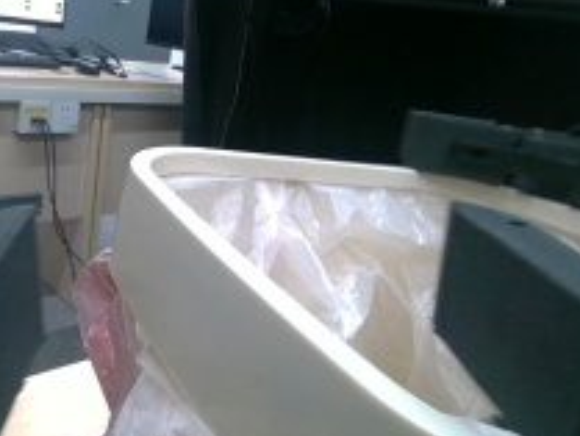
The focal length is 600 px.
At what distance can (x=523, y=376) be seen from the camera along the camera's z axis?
9.0 cm

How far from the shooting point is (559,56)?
115.1 centimetres

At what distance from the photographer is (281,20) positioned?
1.52 metres

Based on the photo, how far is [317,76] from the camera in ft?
5.12

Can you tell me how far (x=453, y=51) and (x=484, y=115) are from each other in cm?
14.5

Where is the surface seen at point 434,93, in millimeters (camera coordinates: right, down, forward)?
(295, -265, 1344)

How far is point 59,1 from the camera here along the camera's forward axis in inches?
69.02

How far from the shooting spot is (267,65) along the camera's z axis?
153.8 cm

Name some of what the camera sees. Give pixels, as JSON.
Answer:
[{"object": "rim wall", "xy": [256, 337]}]

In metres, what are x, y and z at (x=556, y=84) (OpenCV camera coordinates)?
(0.463, -0.238, 1.166)

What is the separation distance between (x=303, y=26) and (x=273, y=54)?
99mm

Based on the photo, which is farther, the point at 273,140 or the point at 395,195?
the point at 273,140

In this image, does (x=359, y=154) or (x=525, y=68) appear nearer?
(x=525, y=68)

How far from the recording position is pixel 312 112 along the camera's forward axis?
5.241 feet

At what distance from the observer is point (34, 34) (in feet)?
6.51

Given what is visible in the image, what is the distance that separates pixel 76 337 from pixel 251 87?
0.86m

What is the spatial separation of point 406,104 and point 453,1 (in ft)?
0.81

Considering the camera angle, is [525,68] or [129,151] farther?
[129,151]
